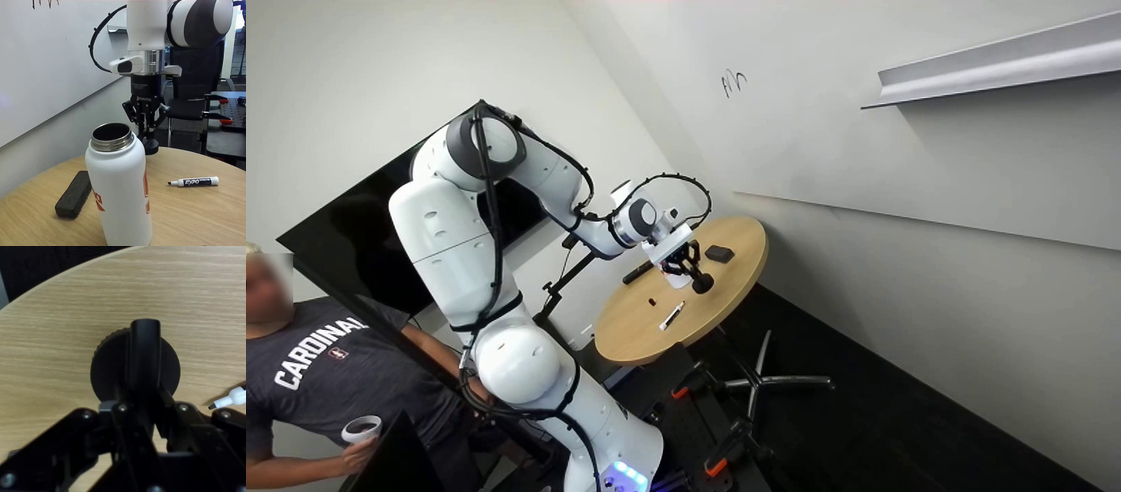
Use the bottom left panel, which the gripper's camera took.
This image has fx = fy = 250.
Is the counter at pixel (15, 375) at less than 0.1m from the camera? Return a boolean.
false
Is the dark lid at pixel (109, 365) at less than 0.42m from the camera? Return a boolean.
true
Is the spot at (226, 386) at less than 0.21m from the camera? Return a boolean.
false
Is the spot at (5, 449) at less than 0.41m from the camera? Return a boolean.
true
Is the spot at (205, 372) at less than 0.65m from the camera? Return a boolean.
true
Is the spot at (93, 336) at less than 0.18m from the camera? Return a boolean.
false
